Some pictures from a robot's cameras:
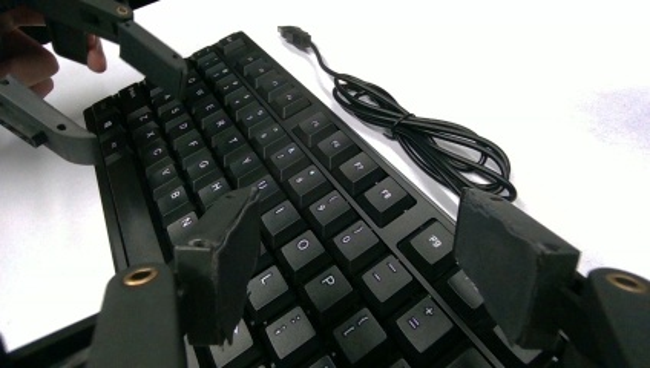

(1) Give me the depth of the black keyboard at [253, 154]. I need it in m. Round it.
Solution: 0.17
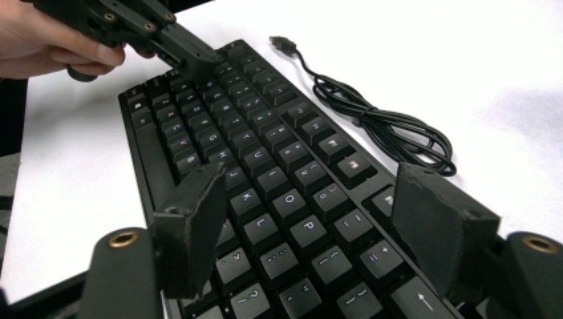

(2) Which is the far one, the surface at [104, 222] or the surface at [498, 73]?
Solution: surface at [498, 73]
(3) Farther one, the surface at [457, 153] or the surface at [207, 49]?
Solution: surface at [207, 49]
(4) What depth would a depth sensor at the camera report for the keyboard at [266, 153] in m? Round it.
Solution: 0.17
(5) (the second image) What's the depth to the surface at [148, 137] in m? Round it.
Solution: 0.21
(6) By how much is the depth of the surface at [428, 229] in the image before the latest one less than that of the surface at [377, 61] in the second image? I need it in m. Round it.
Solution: 0.13
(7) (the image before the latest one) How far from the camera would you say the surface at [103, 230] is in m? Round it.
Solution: 0.18
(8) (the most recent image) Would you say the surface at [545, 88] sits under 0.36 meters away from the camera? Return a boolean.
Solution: True
